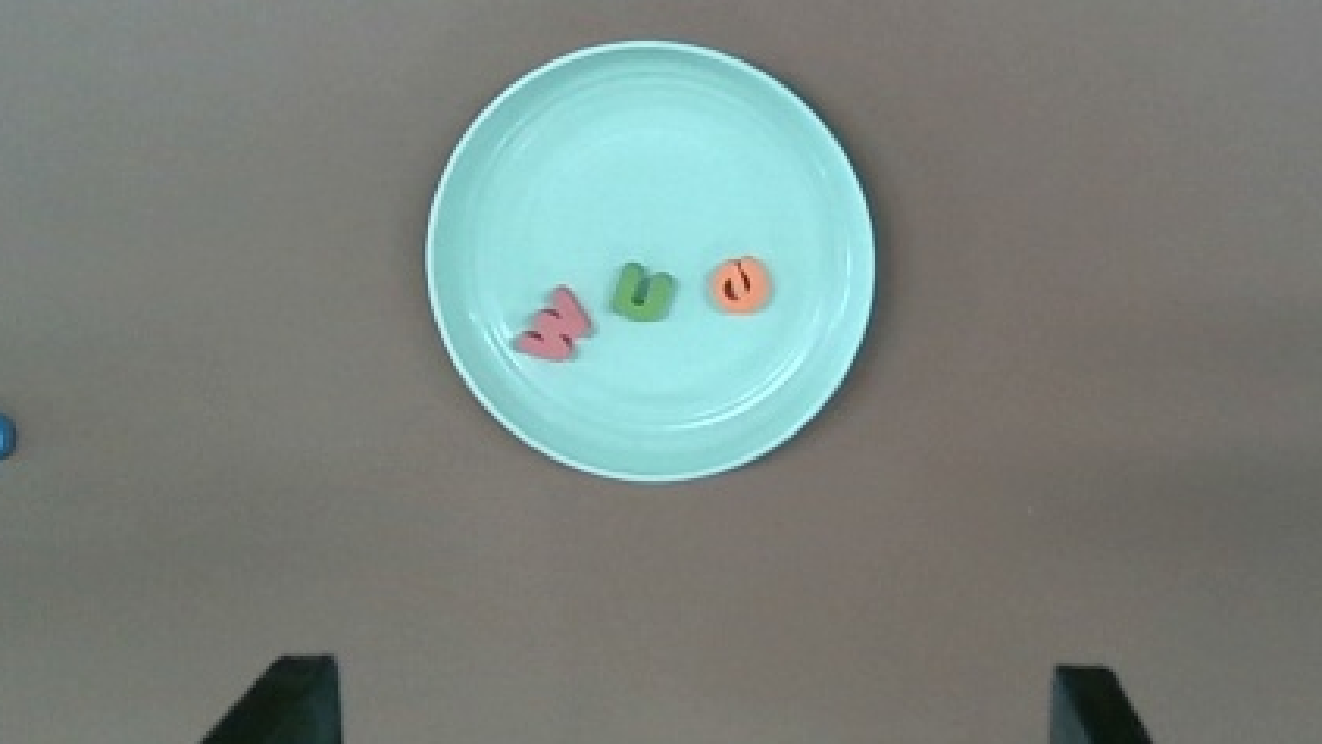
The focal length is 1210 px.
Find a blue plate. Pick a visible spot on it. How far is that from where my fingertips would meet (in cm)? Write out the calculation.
Where the fingertips would meet: pixel (706, 692), depth ~ 16.4 cm
Blue plate: pixel (657, 154), depth ~ 54.8 cm
Ahead = object depth - fingertip depth = 54.8 - 16.4 = 38.4 cm
Right of the fingertips ~ -4.7 cm
Down from the fingertips ~ -10.4 cm
Total distance = sqrt(ahead**2 + right**2 + down**2) = sqrt(38.4**2 + (-4.7)**2 + (-10.4)**2) = 40.1 cm
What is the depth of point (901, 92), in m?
0.545
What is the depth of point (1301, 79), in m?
0.538
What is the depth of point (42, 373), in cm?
57.9
